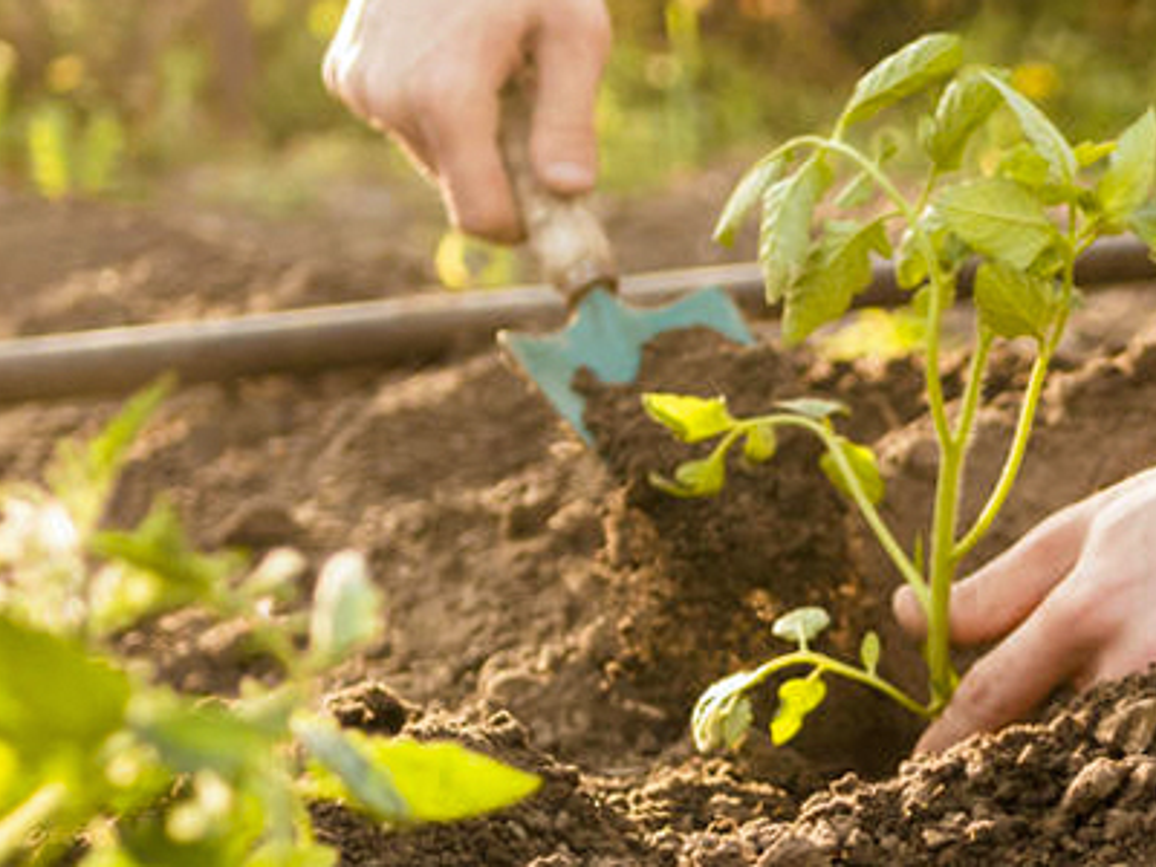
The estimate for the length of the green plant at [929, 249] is 0.25m.
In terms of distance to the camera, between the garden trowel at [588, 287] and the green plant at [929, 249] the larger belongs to the garden trowel.
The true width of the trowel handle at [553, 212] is 0.03m.
